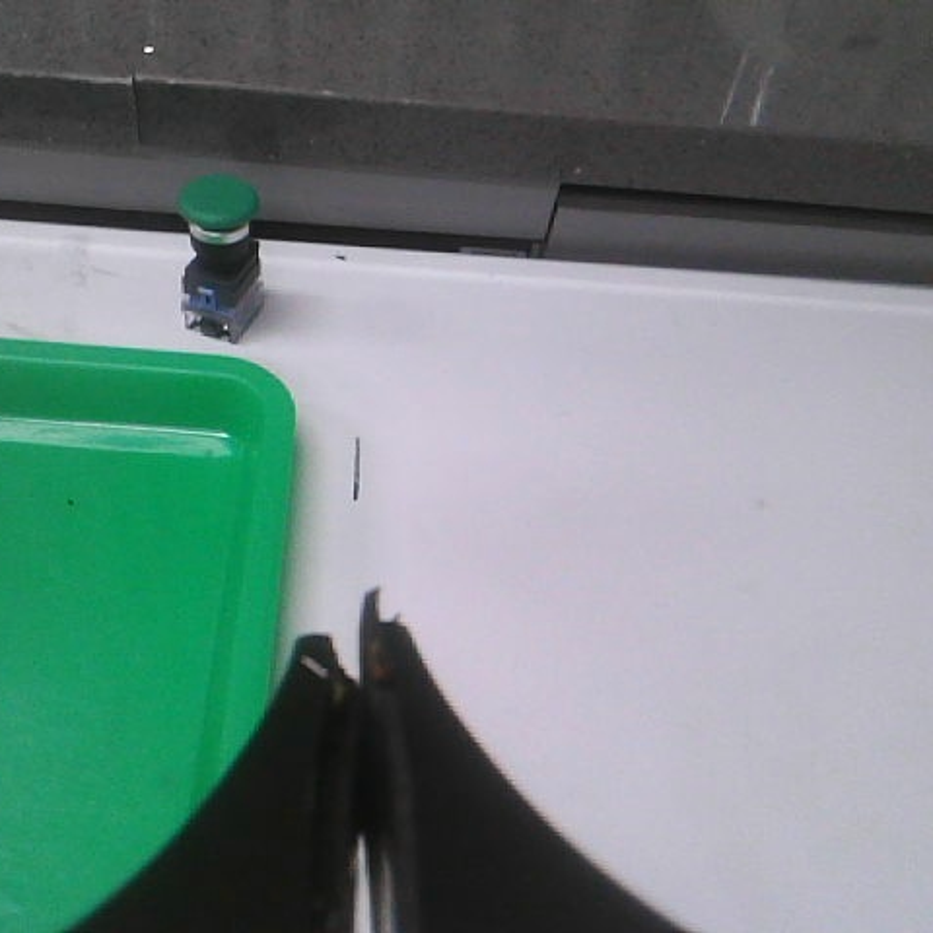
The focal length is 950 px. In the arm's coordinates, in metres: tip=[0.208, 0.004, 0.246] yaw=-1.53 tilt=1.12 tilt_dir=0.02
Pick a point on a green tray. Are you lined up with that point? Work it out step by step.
Green tray: pixel (4, 549)
Spot straight below the gripper: below the image
Offset right in the image ≈ -0.136 m
Offset up in the image ≈ 0.184 m
Image right, in the arm's axes = (cos(yaw), sin(yaw)) = (cos(-1.53), sin(-1.53)) = (0.041, -0.999)
Image up, in the arm's axes = (-sin(yaw), cos(yaw)) = (0.999, 0.041)
Move = offset right × image right + offset up × image up = -0.136 × (0.041, -0.999) + 0.184 × (0.999, 0.041) = (0.178, 0.143) m
New position = tip + move = (0.208, 0.004) + (0.178, 0.143) = (0.386, 0.147) m
Length of the move = √(0.178² + 0.143²) = 0.228 m
Lined up (within 0.02 m)? 0.228 ≥ 0.02, so no
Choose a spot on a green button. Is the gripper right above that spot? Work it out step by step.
Green button: pixel (216, 203)
Spot straight below the gripper: below the image
Offset right in the image ≈ -0.057 m
Offset up in the image ≈ 0.327 m
Image right, in the arm's axes = (cos(yaw), sin(yaw)) = (cos(-1.53), sin(-1.53)) = (0.041, -0.999)
Image up, in the arm's axes = (-sin(yaw), cos(yaw)) = (0.999, 0.041)
Move = offset right × image right + offset up × image up = -0.057 × (0.041, -0.999) + 0.327 × (0.999, 0.041) = (0.324, 0.070) m
New position = tip + move = (0.208, 0.004) + (0.324, 0.070) = (0.532, 0.074) m
Length of the move = √(0.324² + 0.070²) = 0.331 m
Lined up (within 0.02 m)? 0.331 ≥ 0.02, so no
